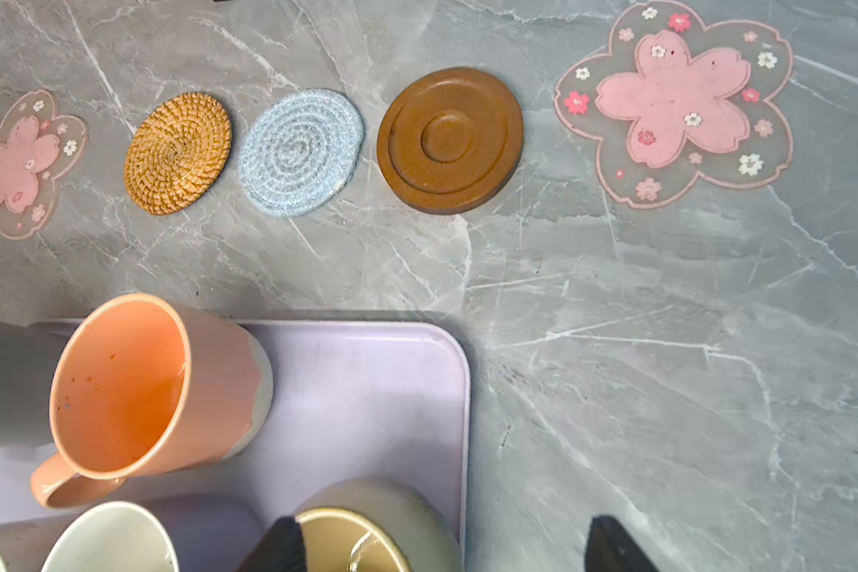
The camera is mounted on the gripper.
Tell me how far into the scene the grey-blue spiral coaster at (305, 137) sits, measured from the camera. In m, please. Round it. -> Around 0.40 m
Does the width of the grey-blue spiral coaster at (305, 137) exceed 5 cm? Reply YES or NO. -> YES
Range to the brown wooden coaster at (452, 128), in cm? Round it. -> Around 37 cm
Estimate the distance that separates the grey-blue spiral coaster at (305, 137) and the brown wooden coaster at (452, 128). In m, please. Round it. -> Around 0.12 m
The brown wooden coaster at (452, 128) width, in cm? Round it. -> Around 11 cm
